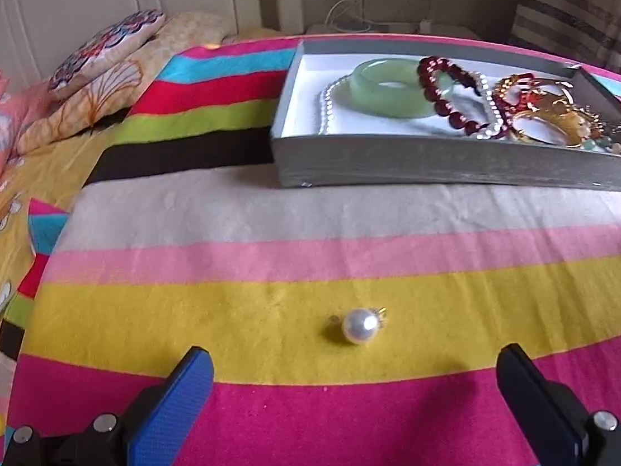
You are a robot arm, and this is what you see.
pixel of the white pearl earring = [360, 326]
